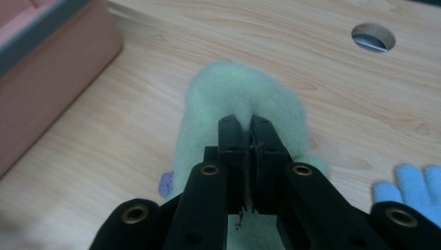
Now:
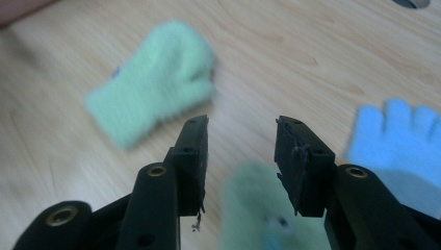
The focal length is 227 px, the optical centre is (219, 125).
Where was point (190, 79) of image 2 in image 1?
hidden
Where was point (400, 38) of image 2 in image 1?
[383, 88]
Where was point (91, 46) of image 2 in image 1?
[83, 198]
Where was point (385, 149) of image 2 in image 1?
hidden
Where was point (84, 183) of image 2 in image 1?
out of view
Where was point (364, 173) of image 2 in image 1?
on the gripper
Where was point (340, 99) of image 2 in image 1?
[352, 181]
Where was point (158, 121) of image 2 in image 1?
out of view
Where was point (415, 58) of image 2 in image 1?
[404, 109]
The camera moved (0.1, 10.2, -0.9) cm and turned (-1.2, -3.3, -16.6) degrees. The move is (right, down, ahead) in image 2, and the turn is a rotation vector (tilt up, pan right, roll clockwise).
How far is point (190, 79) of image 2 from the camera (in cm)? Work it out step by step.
Same point in image 1: hidden, so can't triangulate
Estimated depth ≈ 18.3 cm
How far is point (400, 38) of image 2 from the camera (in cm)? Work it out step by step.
Same point in image 1: (383, 88)
Lens distortion: small
Without the rotation = (383, 88) rotated by (1.2, 3.3, 16.6) degrees = (409, 134)
Parallax in y = 134 - 38 = 96 px
Pixels from centre = 134 - 125 = 9 px
Depth = (focal length · move down - pixels from centre · move ahead) / parallax = (227 · 10.2 - 9 · (-0.9)) / 96 = (2315.4 - (-8.1)) / 96 = 2323.5 / 96 = 24.2 cm
